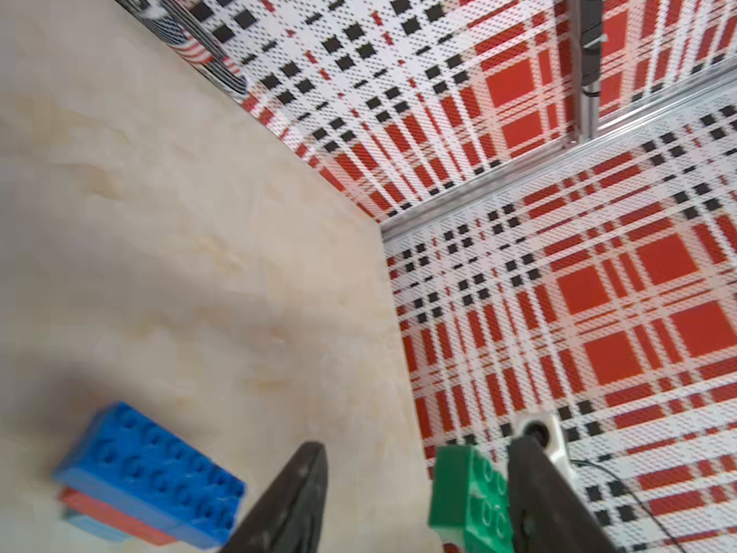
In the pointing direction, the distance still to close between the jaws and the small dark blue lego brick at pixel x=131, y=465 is 6 centimeters.
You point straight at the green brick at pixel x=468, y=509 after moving 2 centimeters to the right and 8 centimeters down.
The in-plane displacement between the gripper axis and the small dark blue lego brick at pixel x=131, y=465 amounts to 14 centimeters to the left and 9 centimeters down.
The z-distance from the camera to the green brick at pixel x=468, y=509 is 16 centimeters.
